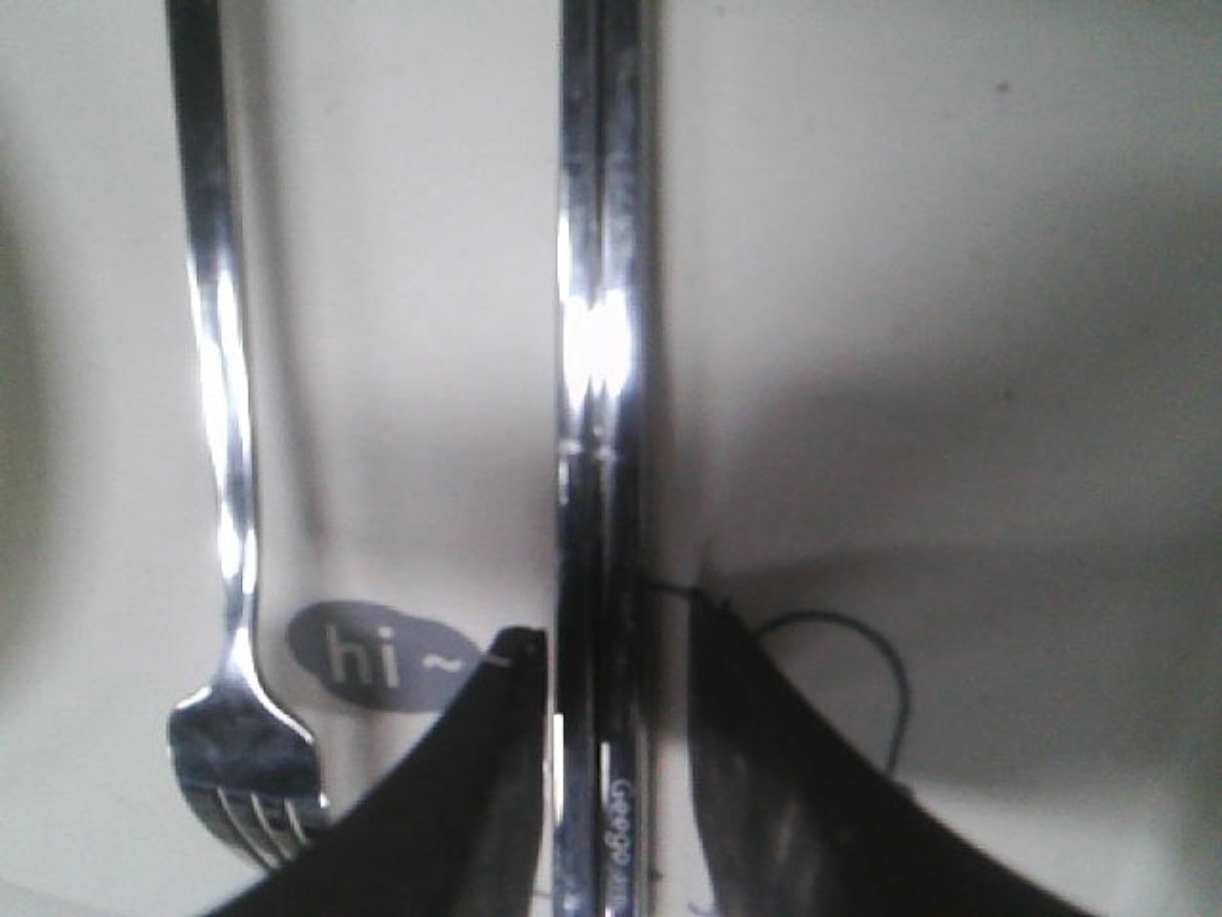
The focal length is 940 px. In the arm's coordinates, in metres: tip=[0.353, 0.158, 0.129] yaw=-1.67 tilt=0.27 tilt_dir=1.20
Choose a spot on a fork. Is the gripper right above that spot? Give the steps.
Fork: at (249, 768)
Where the gripper would land: (647, 654)
Gap right in the image ≈ -0.056 m
Gap up in the image ≈ -0.019 m
Image right, in the arm's axes = (cos(yaw), sin(yaw)) = (cos(-1.67), sin(-1.67)) = (-0.099, -0.995)
Image up, in the arm's axes = (-sin(yaw), cos(yaw)) = (0.995, -0.099)
Move = gap right × image right + gap up × image up = -0.056 × (-0.099, -0.995) + (-0.019) × (0.995, -0.099) = (-0.013, 0.058) m
New position = tip + move = (0.353, 0.158) + (-0.013, 0.058) = (0.340, 0.216) m
Distance to move = √((-0.013)² + 0.058²) = 0.059 m
Lined up (within 0.02 m)? 0.059 ≥ 0.02, so no
